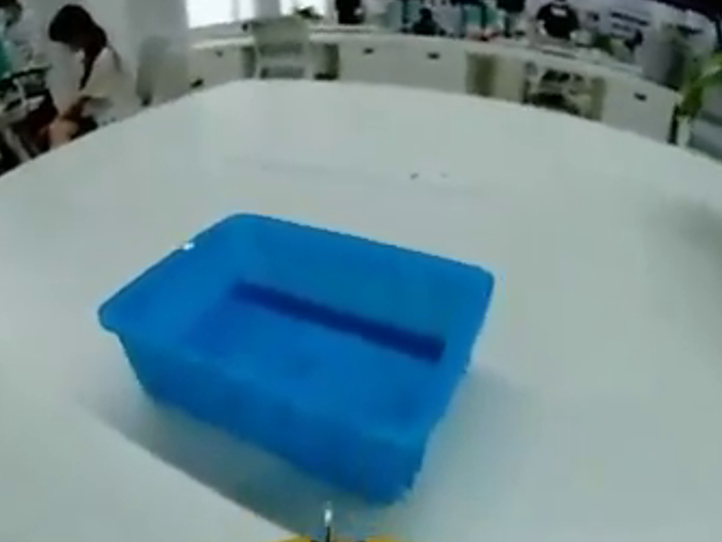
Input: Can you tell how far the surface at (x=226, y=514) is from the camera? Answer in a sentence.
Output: The surface at (x=226, y=514) lies at roughly 0.167 m from the camera.
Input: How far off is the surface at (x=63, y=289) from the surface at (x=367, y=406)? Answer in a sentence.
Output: A straight line from the surface at (x=367, y=406) to the surface at (x=63, y=289) would be 0.258 m long.
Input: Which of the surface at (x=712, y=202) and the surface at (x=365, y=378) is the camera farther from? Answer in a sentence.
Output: Of the surface at (x=712, y=202) and the surface at (x=365, y=378), the one with the larger depth is the surface at (x=712, y=202).
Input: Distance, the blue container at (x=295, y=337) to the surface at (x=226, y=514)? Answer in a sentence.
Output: The Euclidean distance from the blue container at (x=295, y=337) to the surface at (x=226, y=514) measures 0.115 m.
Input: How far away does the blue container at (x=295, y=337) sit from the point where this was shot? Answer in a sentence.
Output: Judging by eye, the blue container at (x=295, y=337) is 0.260 m from the camera.
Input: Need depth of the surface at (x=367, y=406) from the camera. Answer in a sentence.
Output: In camera coordinates, the surface at (x=367, y=406) has a depth of 0.219 m.
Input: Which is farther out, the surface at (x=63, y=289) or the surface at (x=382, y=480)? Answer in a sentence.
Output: Comparing the surface at (x=63, y=289) with the surface at (x=382, y=480), the object at greater depth is the surface at (x=63, y=289).
